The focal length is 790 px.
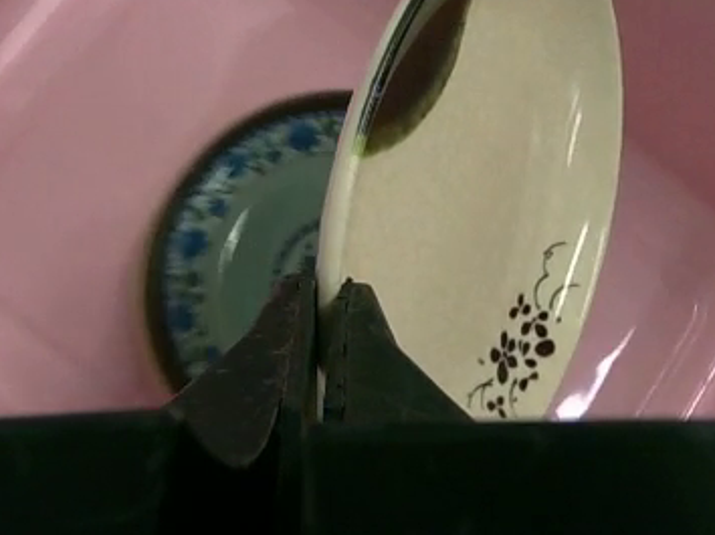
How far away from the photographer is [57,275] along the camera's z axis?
338 millimetres

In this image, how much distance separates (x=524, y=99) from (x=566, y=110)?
1.9 centimetres

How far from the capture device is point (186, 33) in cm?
35.0

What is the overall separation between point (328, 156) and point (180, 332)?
0.292 ft

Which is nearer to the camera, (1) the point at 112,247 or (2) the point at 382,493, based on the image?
(2) the point at 382,493

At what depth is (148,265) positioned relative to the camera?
0.30 meters

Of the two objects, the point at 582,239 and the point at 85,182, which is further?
the point at 85,182

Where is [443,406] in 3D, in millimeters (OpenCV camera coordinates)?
(10, 15, 89)

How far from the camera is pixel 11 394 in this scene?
0.33 meters

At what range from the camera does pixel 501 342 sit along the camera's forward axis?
216mm

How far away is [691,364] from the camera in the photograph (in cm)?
38.5

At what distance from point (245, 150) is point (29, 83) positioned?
4.20 inches

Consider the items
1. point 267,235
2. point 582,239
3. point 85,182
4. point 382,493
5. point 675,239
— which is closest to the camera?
point 382,493

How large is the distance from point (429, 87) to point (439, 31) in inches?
0.48

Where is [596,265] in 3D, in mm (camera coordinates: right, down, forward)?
(71, -1, 234)

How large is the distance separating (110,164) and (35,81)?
0.157 feet

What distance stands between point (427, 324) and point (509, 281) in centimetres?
3.8

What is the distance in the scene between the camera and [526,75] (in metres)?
0.20

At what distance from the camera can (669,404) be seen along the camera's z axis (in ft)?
1.25

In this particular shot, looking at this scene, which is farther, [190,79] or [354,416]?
[190,79]

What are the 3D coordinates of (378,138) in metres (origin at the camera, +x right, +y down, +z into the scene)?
(0.004, -0.026, 0.156)

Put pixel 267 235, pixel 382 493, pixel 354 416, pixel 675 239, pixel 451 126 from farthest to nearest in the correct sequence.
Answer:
pixel 675 239 > pixel 267 235 > pixel 451 126 > pixel 354 416 > pixel 382 493

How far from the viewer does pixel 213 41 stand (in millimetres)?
352
